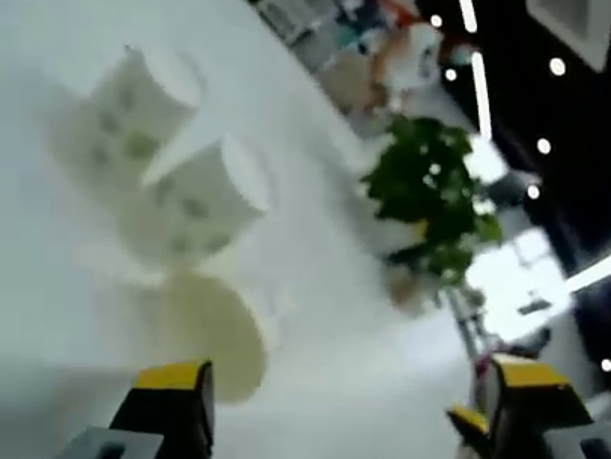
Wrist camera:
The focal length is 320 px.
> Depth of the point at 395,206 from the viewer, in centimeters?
61.0
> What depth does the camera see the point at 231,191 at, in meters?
0.166
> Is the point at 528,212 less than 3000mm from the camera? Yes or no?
No
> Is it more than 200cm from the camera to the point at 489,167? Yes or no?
Yes
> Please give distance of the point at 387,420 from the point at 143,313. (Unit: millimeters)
355
